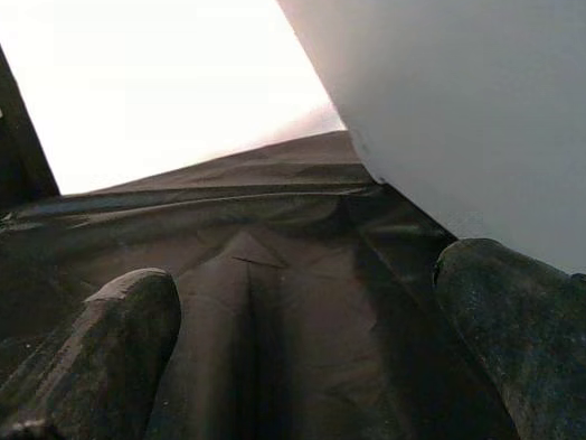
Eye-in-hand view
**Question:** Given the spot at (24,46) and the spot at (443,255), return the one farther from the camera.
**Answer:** spot at (24,46)

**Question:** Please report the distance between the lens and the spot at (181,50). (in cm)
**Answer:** 63.9

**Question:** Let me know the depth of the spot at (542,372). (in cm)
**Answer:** 7.4

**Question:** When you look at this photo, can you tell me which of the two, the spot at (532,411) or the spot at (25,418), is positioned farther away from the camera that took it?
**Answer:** spot at (532,411)

